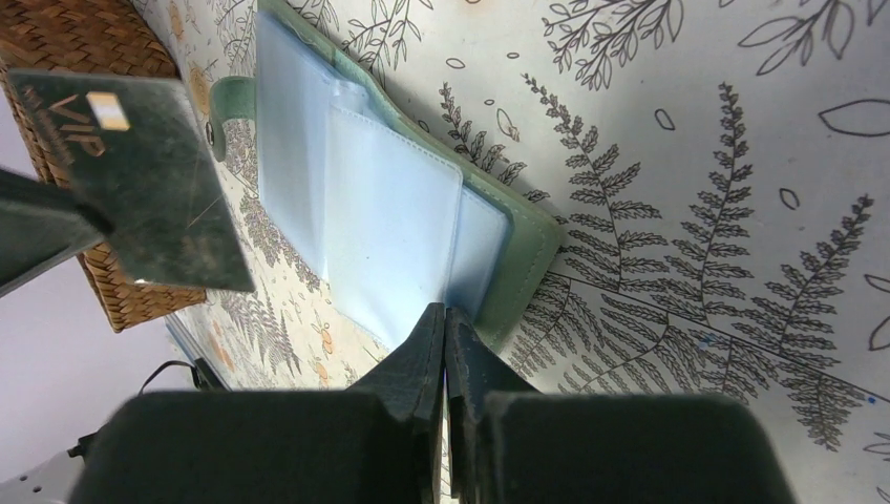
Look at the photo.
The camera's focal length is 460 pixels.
**Which direction, left or right, aligns the end effector with the brown wicker basket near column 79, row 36?**
Left, as far as I can tell.

**From the camera, how far is the brown wicker basket, in millimetres? No need to be exact.**
261 millimeters.

